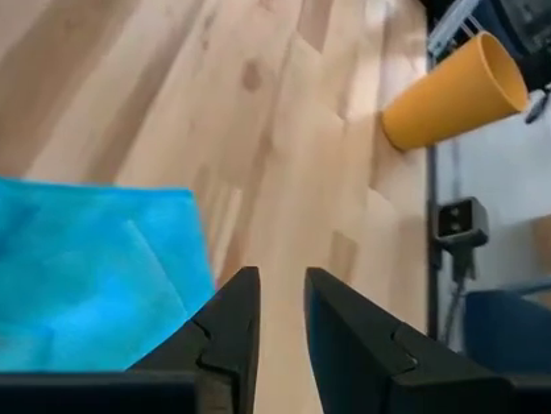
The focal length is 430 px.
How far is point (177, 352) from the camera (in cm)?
6.4
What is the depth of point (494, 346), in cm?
107.7
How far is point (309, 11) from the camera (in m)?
0.476
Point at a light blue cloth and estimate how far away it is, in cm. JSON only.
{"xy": [86, 282], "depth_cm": 22.5}
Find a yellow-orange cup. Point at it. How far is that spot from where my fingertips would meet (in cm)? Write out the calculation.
Where the fingertips would meet: pixel (288, 290), depth ≈ 11.0 cm
Yellow-orange cup: pixel (471, 92), depth ≈ 39.7 cm
Ahead = object depth − fingertip depth = 39.7 − 11.0 = 28.7 cm
Right of the fingertips ≈ 19.8 cm
Down from the fingertips ≈ -13.3 cm
Total distance = √(ahead² + right² + down²) = √(28.7² + 19.8² + (-13.3)²) = 37.3 cm
